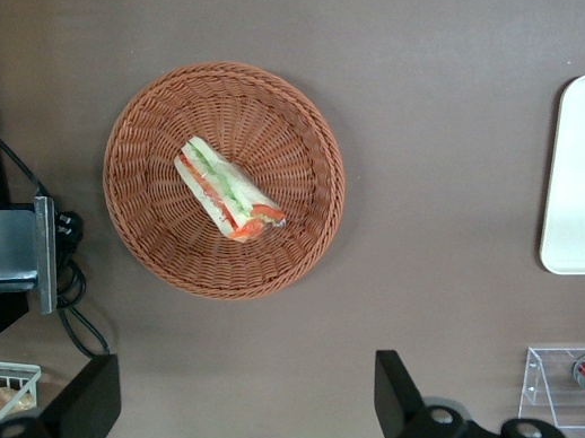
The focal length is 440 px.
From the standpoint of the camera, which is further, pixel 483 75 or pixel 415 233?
pixel 415 233

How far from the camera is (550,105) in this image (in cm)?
53.1

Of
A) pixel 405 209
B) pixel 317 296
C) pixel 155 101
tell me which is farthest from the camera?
pixel 317 296

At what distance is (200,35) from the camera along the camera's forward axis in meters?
0.53

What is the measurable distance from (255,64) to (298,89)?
0.199 feet

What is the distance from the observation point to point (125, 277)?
635mm

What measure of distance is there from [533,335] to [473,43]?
420 mm

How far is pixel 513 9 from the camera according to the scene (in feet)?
1.65

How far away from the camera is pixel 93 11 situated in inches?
20.98

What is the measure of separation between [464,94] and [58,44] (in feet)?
1.67

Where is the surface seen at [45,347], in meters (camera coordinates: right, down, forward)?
(-0.371, 0.193, 0.677)

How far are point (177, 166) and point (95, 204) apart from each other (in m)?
0.15

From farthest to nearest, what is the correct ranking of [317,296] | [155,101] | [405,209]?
1. [317,296]
2. [405,209]
3. [155,101]

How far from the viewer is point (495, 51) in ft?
1.70

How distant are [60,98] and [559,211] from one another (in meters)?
0.67

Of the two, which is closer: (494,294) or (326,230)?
(326,230)

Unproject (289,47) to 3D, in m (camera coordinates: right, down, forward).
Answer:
(-0.003, -0.210, 0.531)

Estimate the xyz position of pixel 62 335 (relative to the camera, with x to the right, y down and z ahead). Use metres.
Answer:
(-0.342, 0.174, 0.669)

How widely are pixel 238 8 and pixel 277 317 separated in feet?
1.36

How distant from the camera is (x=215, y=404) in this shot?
2.264 feet

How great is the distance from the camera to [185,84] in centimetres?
51.2

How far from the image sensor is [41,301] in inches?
22.36

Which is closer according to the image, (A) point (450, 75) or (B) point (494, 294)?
(A) point (450, 75)
